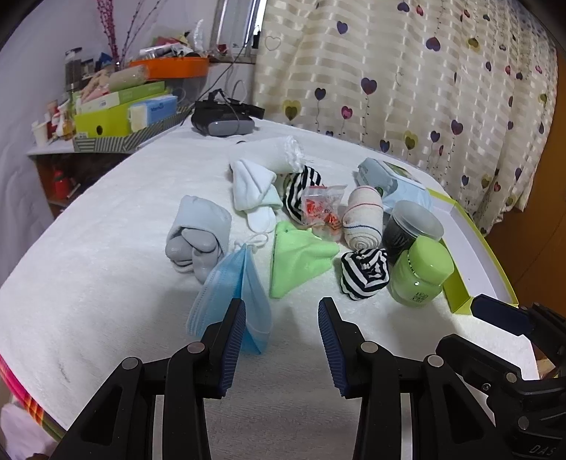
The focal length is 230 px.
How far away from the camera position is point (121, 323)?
0.445ft

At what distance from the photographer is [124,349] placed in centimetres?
12.1

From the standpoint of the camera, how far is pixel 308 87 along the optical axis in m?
0.646

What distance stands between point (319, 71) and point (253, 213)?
644 millimetres

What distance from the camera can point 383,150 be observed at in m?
0.740

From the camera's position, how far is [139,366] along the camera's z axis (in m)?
0.059

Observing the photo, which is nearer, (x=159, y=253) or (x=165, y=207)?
(x=159, y=253)

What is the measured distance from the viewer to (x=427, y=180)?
552 mm

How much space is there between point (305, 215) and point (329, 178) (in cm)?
18.6

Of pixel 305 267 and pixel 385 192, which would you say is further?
pixel 385 192

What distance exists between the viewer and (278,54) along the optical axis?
0.546m

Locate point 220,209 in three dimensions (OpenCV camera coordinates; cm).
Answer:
(-5.9, -1.9, 20.9)

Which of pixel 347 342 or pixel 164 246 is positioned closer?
pixel 347 342

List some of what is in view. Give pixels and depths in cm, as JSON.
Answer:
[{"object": "blue mask", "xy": [221, 292], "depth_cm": 14.5}]

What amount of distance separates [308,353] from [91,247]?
0.785 feet

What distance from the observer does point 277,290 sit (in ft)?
0.607

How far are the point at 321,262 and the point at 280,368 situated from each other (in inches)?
4.25

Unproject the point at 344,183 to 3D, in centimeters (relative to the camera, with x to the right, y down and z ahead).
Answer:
(10.9, -8.3, 38.7)
